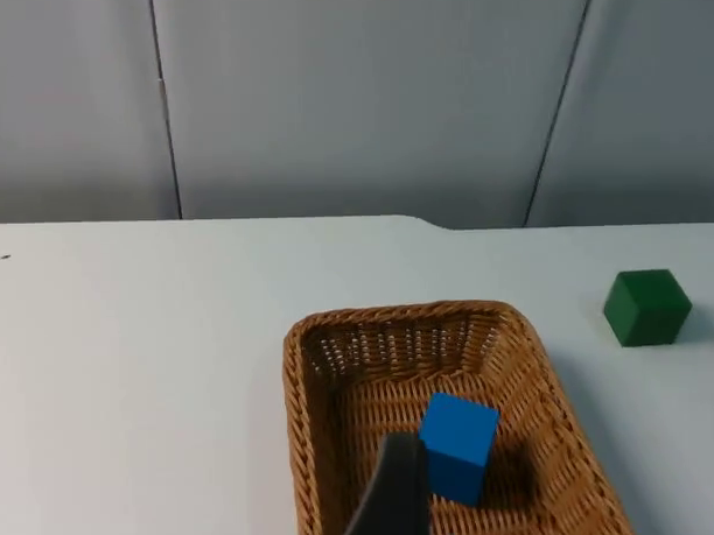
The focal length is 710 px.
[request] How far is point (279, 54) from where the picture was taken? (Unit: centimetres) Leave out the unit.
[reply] 69.2
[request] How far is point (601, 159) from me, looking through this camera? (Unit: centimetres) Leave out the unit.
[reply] 79.8
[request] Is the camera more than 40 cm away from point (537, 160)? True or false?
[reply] true
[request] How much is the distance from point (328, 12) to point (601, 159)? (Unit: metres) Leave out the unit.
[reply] 0.345
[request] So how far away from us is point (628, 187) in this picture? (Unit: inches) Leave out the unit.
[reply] 32.7
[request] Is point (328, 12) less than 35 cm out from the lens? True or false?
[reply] false
